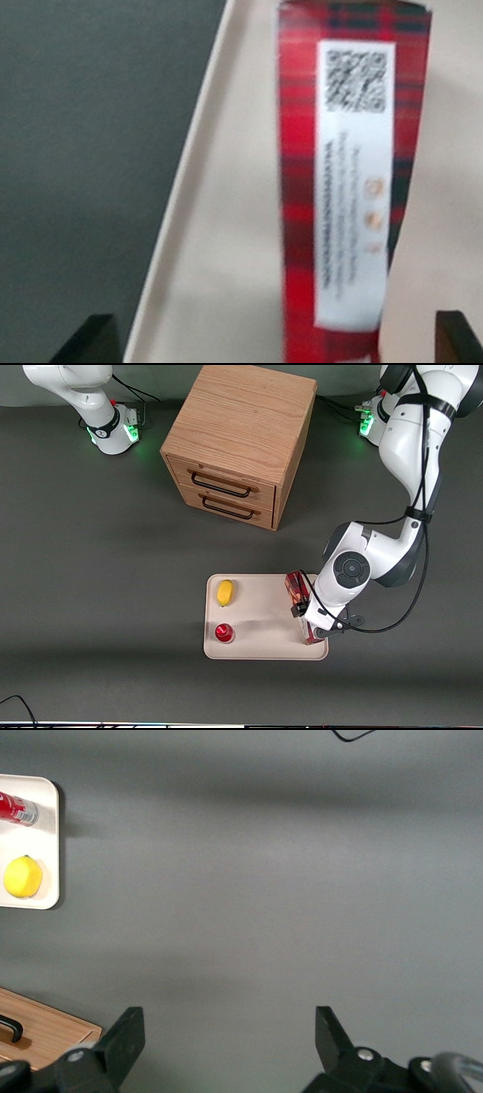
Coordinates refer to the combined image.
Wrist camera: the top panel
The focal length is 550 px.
| Fingers up or down in cam image for the red cookie box at pixel (346, 276) | Up. |
| end effector lateral offset to the red cookie box at pixel (346, 276) | Right 20 millimeters. |
